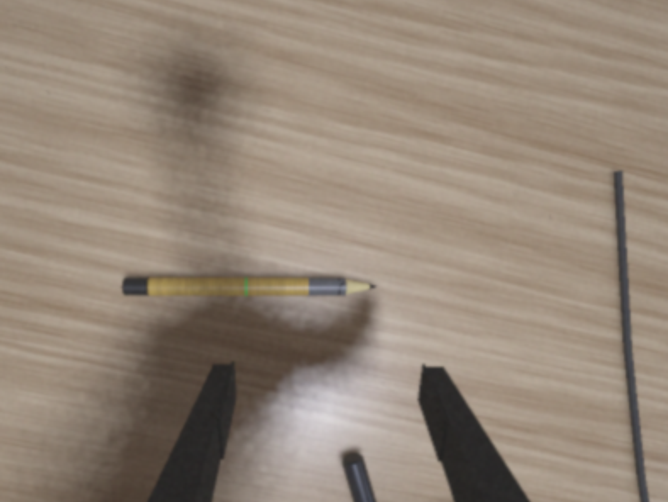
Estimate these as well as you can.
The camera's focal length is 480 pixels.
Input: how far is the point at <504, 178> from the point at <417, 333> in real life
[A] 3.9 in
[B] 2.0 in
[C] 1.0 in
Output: A
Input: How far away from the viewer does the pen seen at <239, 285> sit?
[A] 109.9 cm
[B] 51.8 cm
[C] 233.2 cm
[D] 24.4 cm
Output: D
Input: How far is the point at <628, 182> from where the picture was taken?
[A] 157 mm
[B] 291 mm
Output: B
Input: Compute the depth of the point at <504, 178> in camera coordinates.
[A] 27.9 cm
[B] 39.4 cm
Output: A
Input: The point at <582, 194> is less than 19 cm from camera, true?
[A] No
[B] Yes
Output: A
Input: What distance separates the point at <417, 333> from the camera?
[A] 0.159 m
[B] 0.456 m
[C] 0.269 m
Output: C
